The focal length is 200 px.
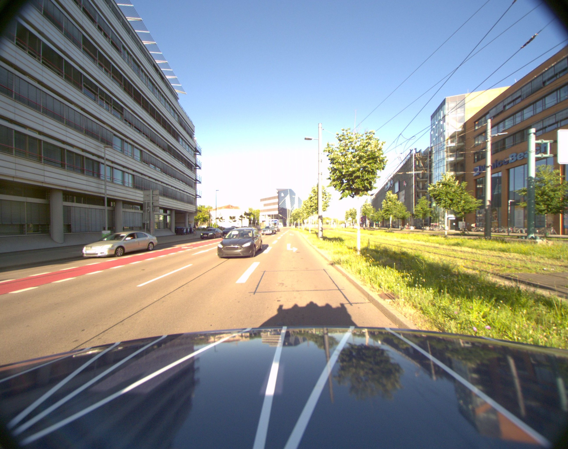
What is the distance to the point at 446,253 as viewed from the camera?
11.8 m

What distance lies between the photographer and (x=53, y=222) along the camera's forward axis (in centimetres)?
1425

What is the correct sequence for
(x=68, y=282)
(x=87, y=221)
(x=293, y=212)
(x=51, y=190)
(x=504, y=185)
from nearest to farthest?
(x=68, y=282) → (x=51, y=190) → (x=87, y=221) → (x=504, y=185) → (x=293, y=212)

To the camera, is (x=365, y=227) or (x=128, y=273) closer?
(x=128, y=273)

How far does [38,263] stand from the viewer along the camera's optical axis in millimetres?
10205

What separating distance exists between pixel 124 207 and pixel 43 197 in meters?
8.04

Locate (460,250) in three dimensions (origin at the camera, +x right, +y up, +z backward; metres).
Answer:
(10.66, -1.47, -12.15)

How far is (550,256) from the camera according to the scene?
382 inches

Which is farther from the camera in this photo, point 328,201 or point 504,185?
point 504,185

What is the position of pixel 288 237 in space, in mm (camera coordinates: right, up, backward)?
(410, -1349, -25509)

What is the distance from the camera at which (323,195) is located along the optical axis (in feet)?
65.0

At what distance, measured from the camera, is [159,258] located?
11424 millimetres

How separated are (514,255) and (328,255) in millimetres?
10410

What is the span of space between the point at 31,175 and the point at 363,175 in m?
19.3

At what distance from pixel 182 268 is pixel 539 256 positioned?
17.2m

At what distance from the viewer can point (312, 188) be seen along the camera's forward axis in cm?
2002

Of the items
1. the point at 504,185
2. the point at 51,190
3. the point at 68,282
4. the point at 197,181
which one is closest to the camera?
the point at 68,282

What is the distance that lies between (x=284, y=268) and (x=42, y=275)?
9.56 meters

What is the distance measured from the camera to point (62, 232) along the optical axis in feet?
47.9

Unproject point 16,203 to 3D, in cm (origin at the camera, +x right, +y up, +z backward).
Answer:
(-1693, 146, -1259)

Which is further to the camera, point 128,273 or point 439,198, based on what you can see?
point 439,198

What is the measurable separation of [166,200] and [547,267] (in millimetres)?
34958

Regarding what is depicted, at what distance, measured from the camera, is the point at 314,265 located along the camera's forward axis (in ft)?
26.8
